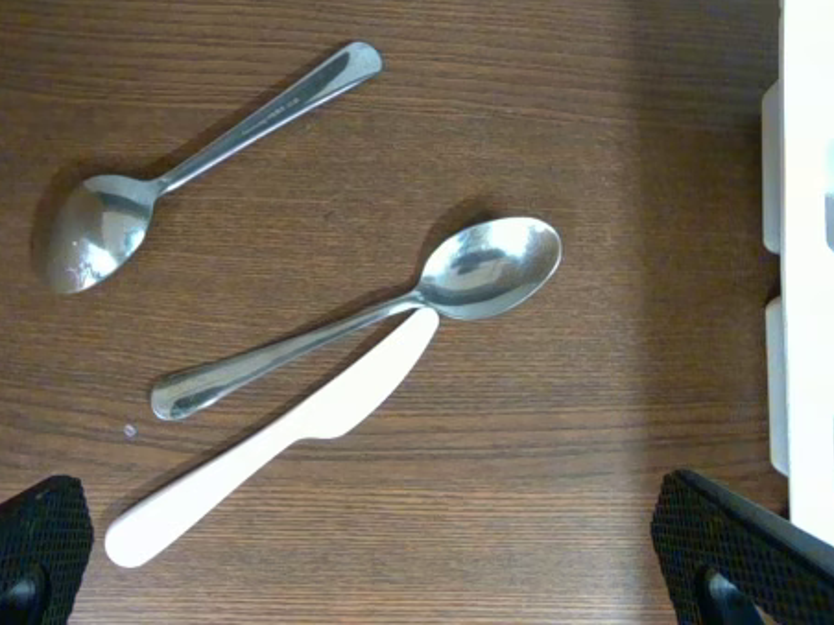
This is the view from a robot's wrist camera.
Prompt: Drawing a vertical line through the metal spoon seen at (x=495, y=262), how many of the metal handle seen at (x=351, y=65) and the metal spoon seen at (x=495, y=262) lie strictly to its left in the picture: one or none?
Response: One

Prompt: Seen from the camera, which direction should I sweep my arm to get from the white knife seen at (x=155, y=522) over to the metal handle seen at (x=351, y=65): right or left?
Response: Right

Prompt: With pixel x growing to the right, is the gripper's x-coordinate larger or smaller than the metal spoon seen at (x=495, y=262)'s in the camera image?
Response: Smaller

